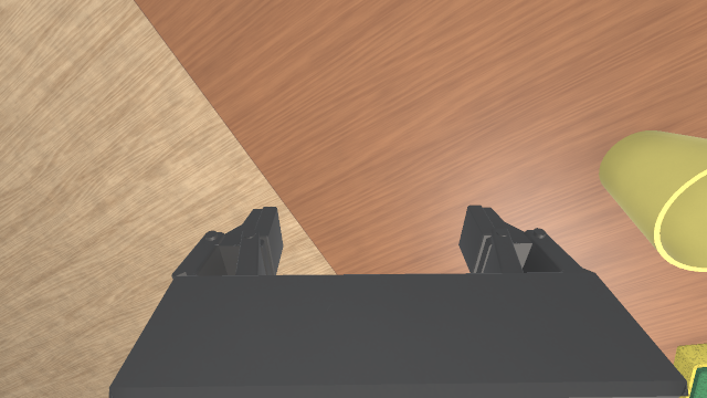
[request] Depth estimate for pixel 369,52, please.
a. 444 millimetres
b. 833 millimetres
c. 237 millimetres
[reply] c
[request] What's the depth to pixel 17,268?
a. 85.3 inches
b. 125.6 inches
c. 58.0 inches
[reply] c
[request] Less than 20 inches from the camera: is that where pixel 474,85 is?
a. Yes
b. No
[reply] a
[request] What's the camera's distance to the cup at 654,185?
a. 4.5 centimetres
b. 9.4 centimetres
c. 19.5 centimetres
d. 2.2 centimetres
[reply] c
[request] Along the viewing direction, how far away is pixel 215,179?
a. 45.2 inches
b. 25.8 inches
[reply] a
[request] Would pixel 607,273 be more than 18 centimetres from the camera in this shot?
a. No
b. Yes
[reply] b
